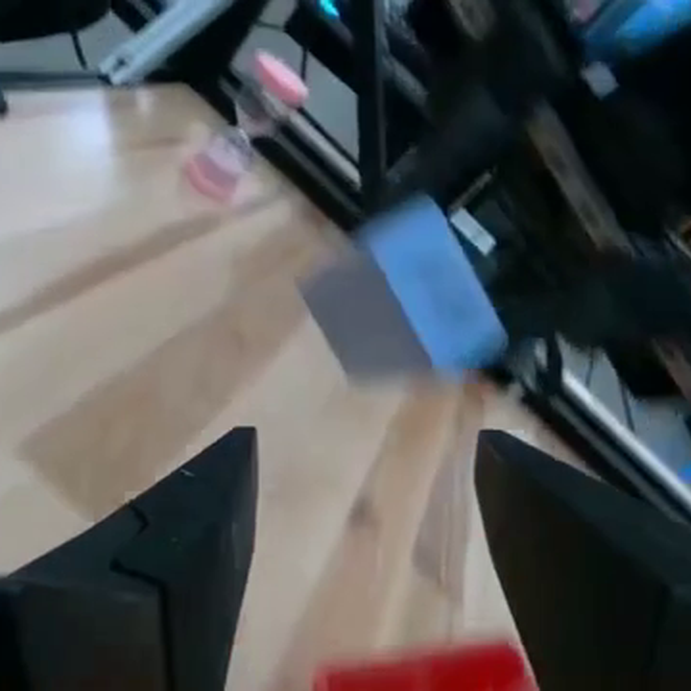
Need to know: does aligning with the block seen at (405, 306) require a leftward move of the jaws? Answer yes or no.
no

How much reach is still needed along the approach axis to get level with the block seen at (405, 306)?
6.9 cm

